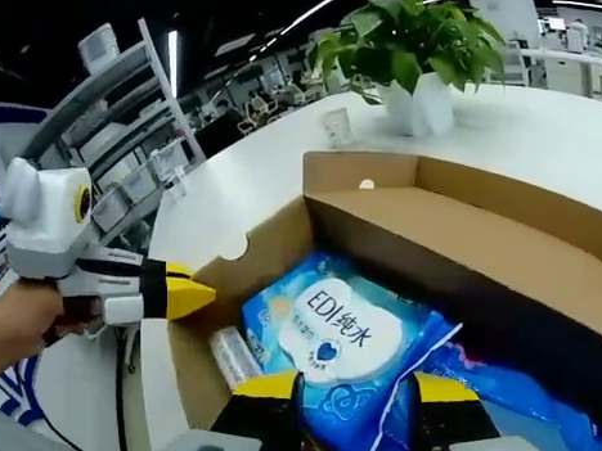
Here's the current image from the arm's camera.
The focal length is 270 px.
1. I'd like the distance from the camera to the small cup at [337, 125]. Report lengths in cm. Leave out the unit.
57.6
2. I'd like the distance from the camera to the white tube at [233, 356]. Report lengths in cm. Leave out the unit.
18.5
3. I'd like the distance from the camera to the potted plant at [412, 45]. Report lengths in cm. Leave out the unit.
35.5
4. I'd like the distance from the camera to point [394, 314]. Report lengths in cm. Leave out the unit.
15.8
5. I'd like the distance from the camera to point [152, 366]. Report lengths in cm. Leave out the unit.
27.9
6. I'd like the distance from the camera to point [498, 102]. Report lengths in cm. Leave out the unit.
53.2
